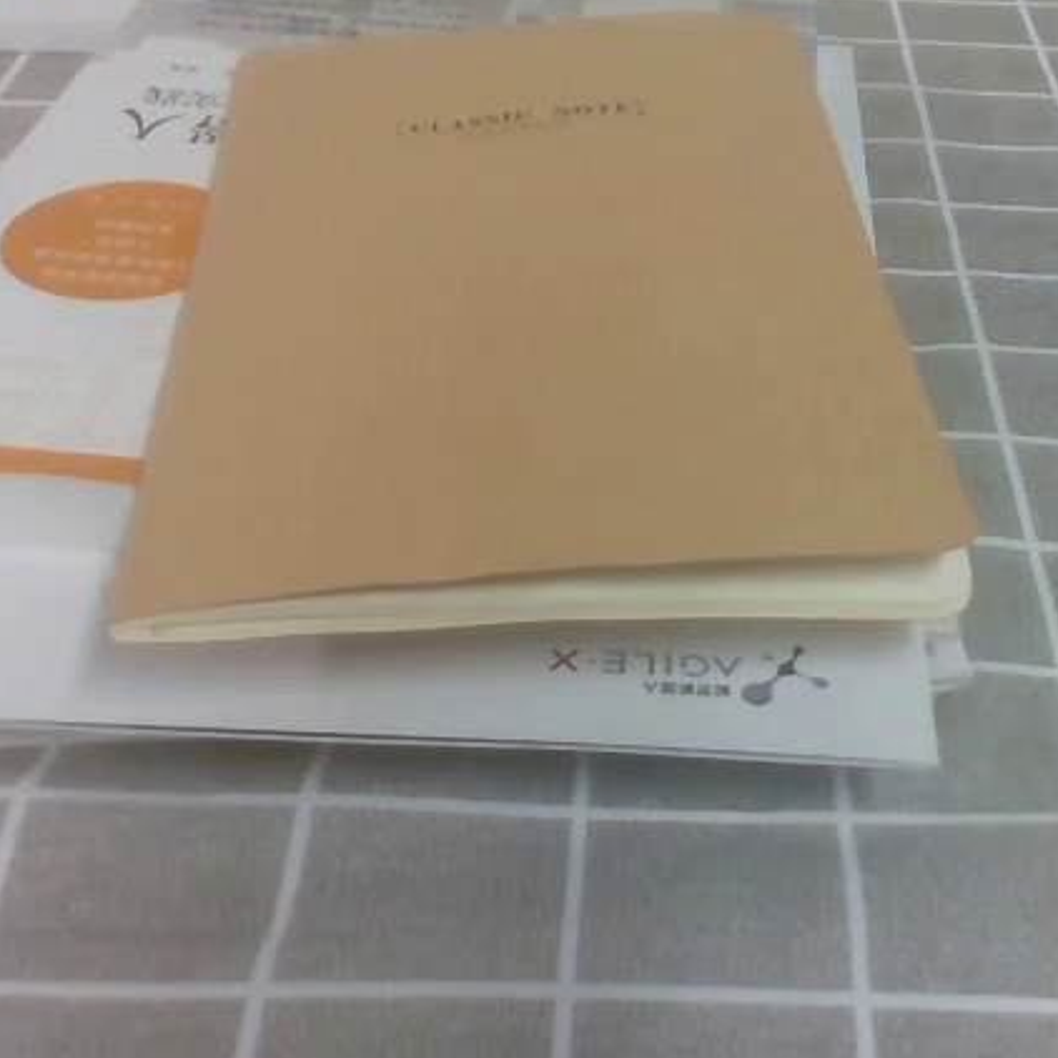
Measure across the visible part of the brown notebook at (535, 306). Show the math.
True span ~ 13.7 cm
Edge pixels: (177, 338), (879, 277)
Apparent span = sqrt((879 - 177)**2 + (338 - 277)**2) = 705 px
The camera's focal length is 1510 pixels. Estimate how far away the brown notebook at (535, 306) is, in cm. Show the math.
Distance from the camera = focal length * true span / apparent span = 1510 * 13.7 / 705 = 29.3 cm
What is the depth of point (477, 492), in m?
0.257
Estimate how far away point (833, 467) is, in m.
0.265
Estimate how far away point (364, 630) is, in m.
0.243
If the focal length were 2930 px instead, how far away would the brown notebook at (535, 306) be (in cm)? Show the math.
Distance from the camera = focal length * true span / apparent span = 2930 * 13.7 / 705 = 56.9 cm
